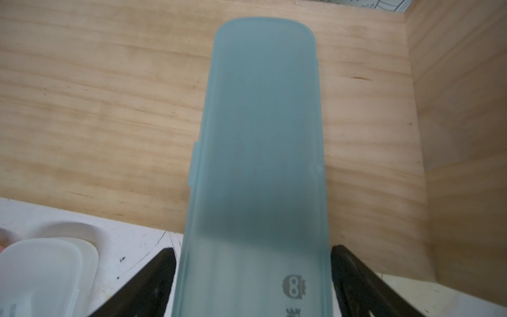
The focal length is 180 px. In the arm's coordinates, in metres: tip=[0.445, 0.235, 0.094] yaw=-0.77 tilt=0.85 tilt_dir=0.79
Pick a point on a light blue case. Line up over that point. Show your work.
Light blue case: at (238, 214)
Going straight down, the gripper lands at: (251, 254)
Gap right in the picture ≈ -0.007 m
Gap up in the picture ≈ 0.019 m
Picture right, in the arm's axes = (cos(yaw), sin(yaw)) = (cos(-0.77), sin(-0.77)) = (0.718, -0.696)
Picture up, in the arm's axes = (-sin(yaw), cos(yaw)) = (0.696, 0.718)
Move = gap right × picture right + gap up × picture up = -0.007 × (0.718, -0.696) + 0.019 × (0.696, 0.718) = (0.008, 0.019) m
New position = tip + move = (0.445, 0.235) + (0.008, 0.019) = (0.453, 0.254) m
Length of the move = √(0.008² + 0.019²) = 0.021 m
Lined up to begin with (within 0.02 m)? 0.021 ≥ 0.02, so no
